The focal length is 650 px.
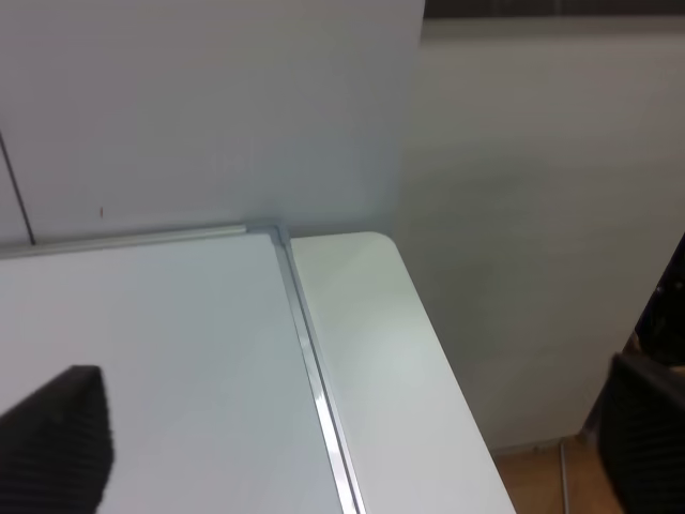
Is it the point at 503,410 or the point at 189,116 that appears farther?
the point at 503,410

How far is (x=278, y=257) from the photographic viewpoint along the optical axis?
731 mm

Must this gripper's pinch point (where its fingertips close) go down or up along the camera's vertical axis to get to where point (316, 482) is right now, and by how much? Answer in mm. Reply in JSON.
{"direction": "down", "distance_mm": 147}

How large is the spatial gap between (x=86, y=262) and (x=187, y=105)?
19.9 cm

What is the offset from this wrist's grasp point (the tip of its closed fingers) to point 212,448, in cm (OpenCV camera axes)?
(-11.0, 12.4, 41.0)

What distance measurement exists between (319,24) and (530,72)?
0.252 meters

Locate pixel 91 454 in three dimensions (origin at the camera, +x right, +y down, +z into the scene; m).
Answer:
(-0.042, 0.032, 0.109)

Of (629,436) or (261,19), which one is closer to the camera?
(629,436)

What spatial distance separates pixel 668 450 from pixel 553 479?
1421 millimetres

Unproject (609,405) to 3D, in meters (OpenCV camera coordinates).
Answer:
(0.048, 0.026, 0.118)

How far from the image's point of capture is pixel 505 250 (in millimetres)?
927

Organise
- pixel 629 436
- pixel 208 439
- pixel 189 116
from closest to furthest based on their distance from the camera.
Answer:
1. pixel 629 436
2. pixel 208 439
3. pixel 189 116

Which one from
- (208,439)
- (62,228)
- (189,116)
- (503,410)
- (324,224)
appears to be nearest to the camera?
(208,439)

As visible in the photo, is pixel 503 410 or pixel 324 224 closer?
pixel 324 224

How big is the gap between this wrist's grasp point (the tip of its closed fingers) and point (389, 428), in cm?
45.9

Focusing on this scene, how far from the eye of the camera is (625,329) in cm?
113.0

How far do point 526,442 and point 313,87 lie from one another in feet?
3.180

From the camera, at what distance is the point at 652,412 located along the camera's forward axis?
103 millimetres

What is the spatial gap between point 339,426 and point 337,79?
34.6cm

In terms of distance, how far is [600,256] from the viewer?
0.978m

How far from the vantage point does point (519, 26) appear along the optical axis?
686 mm

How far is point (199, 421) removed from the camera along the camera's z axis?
549mm

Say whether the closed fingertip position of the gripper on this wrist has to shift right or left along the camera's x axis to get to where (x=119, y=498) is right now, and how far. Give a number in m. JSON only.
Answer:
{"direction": "left", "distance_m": 0.170}

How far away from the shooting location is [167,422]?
0.545 meters

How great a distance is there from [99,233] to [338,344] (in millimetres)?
308

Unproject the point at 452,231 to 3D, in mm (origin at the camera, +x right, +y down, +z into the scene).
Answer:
(145, -35, 882)

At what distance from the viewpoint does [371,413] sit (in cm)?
57.4
